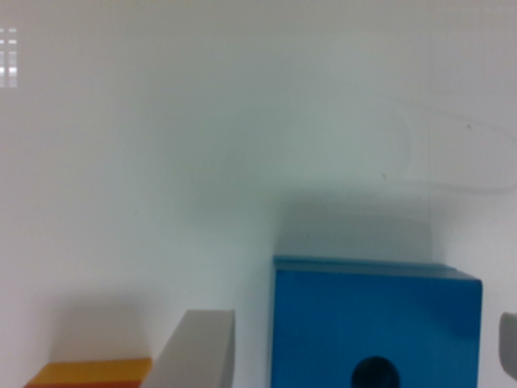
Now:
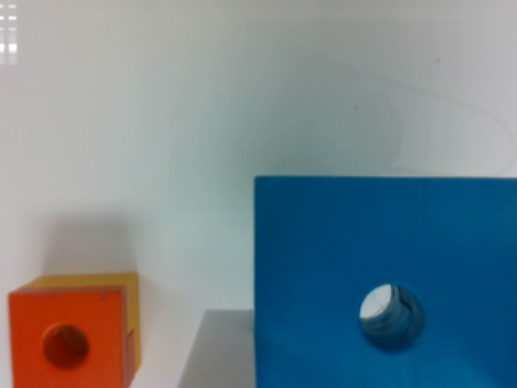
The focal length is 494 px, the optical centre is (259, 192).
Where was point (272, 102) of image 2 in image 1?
[292, 174]
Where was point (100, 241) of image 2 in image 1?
[111, 325]
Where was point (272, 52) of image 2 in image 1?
[291, 122]
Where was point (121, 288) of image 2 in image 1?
[136, 384]
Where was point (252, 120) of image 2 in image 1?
[272, 193]
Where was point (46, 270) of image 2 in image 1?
[53, 357]
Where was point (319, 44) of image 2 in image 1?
[341, 113]
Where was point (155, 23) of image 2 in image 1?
[169, 95]
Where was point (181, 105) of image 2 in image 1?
[197, 179]
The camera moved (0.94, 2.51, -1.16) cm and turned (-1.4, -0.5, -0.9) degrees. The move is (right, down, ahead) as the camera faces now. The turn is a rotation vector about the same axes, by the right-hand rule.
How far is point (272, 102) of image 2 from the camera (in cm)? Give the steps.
Same point in image 1: (292, 174)
Lens distortion: small
With the camera's turn undone = (292, 174) rotated by (1.4, 0.5, 0.9) degrees = (297, 162)
Disparity in y = 162 − 102 = 60 px
Pixels from centre = 162 − 192 = -30 px
Depth = (focal length × move down − pixels from centre × move ahead) / disparity = (494 × 2.51 − (-30) × (-1.16)) / 60 = (1239.94 − 34.8) / 60 = 1205.14 / 60 = 20.1 cm
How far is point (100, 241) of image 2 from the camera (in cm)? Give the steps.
Same point in image 1: (111, 325)
Lens distortion: small
With the camera's turn undone = (111, 325) rotated by (1.4, 0.5, 0.9) degrees = (115, 310)
Disparity in y = 310 − 241 = 69 px
Pixels from centre = 310 − 192 = 118 px
Depth = (focal length × move down − pixels from centre × move ahead) / disparity = (494 × 2.51 − 118 × (-1.16)) / 69 = (1239.94 − (-136.88)) / 69 = 1376.82 / 69 = 20.0 cm
